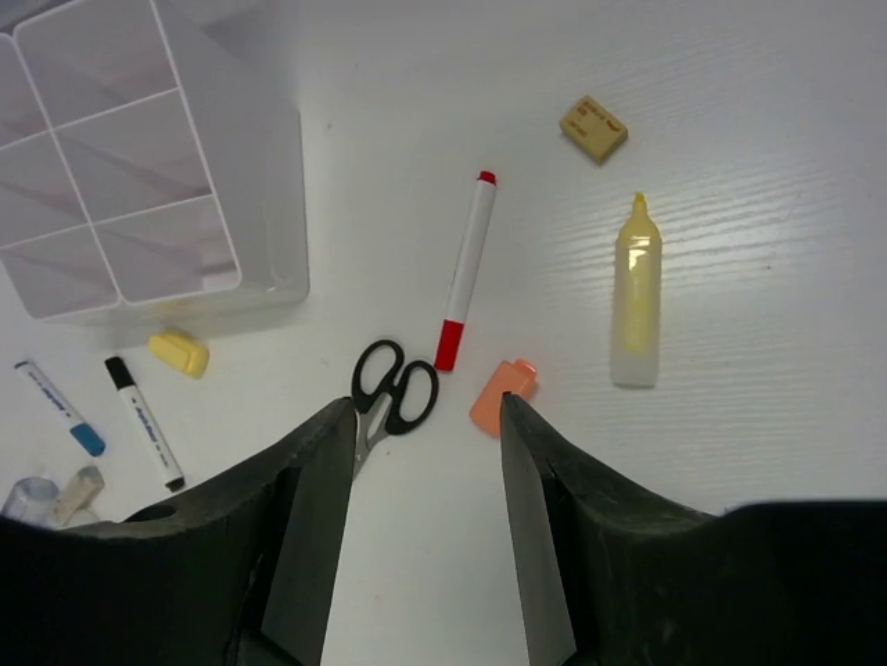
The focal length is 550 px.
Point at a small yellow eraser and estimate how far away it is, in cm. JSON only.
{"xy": [596, 131], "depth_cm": 30.5}
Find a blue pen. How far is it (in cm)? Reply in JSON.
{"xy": [81, 430], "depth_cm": 45.0}
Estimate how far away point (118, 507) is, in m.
0.44
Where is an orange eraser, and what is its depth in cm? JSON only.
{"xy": [513, 378], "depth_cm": 31.2}
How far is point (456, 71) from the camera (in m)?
0.35
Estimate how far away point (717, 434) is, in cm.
28.2
